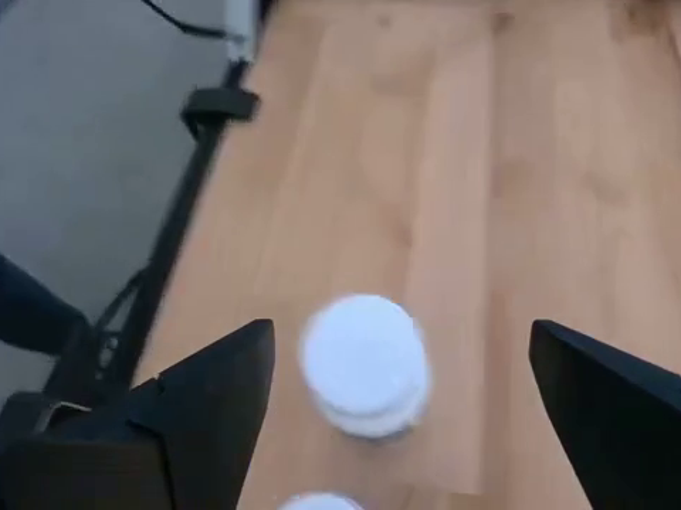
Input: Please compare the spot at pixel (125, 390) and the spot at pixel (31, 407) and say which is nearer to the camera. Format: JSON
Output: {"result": "spot at pixel (31, 407)"}
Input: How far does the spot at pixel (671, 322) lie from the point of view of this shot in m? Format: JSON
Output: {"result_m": 0.240}
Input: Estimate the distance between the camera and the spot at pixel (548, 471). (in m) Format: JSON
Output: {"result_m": 0.215}
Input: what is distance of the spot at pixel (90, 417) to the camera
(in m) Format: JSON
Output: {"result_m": 0.064}
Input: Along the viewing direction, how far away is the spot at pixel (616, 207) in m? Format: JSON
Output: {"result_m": 0.278}
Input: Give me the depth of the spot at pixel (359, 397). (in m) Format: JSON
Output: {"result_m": 0.157}
